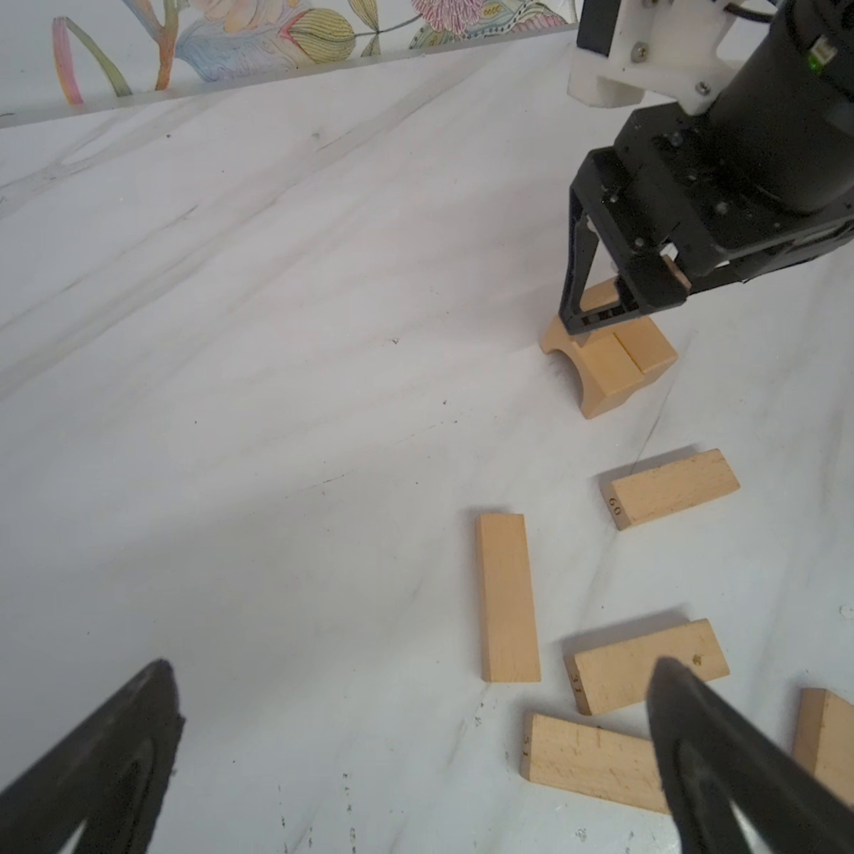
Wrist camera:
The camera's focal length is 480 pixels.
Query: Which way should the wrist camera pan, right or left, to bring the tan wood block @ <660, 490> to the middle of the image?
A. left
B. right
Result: B
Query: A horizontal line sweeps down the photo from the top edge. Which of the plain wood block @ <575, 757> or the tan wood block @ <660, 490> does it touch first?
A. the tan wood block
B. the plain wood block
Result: A
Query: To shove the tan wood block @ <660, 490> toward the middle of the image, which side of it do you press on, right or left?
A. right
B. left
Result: A
